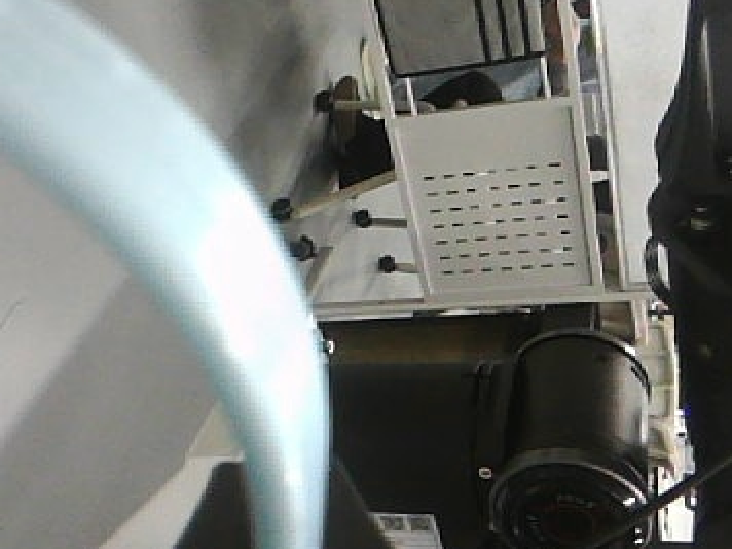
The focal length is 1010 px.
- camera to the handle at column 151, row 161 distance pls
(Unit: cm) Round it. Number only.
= 8
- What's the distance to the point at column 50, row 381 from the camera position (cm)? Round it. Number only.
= 154
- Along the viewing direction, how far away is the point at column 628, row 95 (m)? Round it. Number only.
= 2.03
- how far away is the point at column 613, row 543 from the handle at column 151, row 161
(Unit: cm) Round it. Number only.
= 40
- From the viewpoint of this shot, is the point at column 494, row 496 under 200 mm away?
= Nope.
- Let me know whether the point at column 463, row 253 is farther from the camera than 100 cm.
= Yep.
